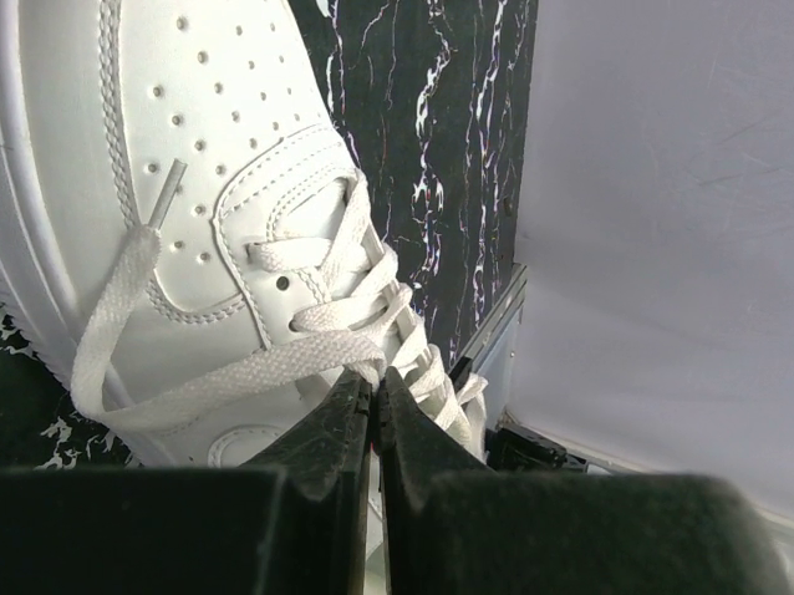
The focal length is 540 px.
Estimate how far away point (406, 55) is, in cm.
31.5
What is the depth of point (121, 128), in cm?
12.0
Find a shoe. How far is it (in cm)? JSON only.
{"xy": [187, 262], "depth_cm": 13.7}
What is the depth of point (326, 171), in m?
0.153
